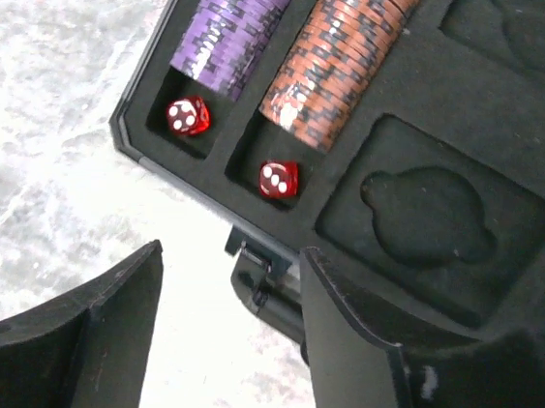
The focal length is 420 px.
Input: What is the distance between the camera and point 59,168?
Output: about 29.0 cm
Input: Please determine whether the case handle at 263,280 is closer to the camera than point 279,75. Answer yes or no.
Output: no
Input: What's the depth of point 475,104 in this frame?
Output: about 18.9 cm
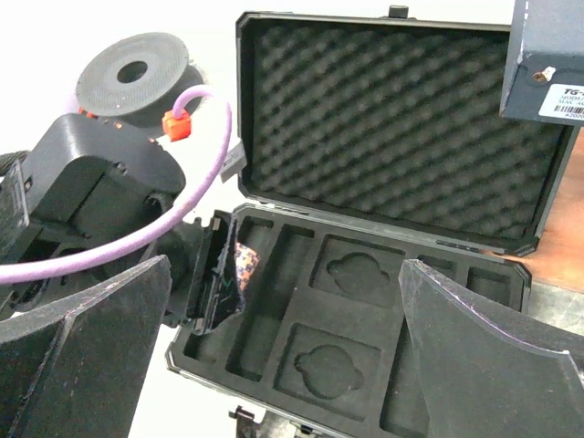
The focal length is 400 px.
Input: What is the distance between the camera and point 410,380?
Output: about 37.4 cm
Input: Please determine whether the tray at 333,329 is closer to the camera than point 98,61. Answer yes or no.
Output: yes
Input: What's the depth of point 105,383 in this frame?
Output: about 10.3 cm
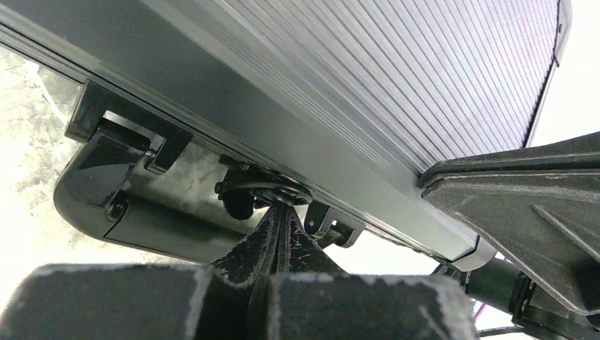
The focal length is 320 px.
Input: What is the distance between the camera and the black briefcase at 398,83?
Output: about 11.2 cm
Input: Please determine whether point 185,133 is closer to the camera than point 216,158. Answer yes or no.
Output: yes
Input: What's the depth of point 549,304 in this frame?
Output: about 34.6 cm
